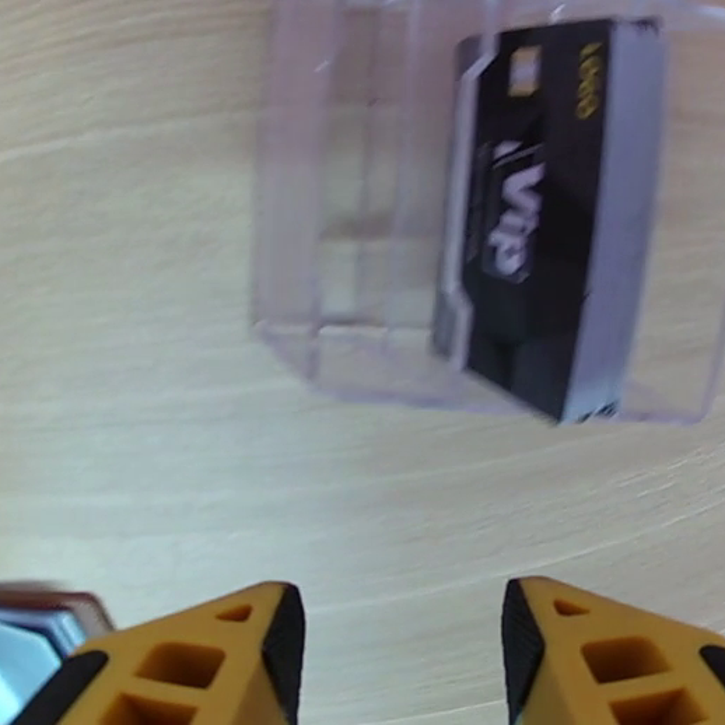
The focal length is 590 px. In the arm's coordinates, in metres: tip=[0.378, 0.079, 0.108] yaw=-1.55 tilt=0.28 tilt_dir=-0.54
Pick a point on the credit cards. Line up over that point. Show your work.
Credit cards: pixel (538, 224)
Spot straight below the gripper: (354, 393)
Offset right in the picture ≈ 0.037 m
Offset up in the picture ≈ 0.057 m
Picture right, in the arm's axes = (cos(yaw), sin(yaw)) = (cos(-1.55), sin(-1.55)) = (0.021, -1.000)
Picture up, in the arm's axes = (-sin(yaw), cos(yaw)) = (1.000, 0.021)
Move = offset right * picture right + offset up * picture up = 0.037 * (0.021, -1.000) + 0.057 * (1.000, 0.021) = (0.058, -0.036) m
Goal = tip + move = (0.378, 0.079) + (0.058, -0.036) = (0.436, 0.043) m
Distance to move = sqrt(0.058^2 + (-0.036)^2) = 0.068 m
Lined up to begin with (within 0.02 m)? 0.068 >= 0.02, so no
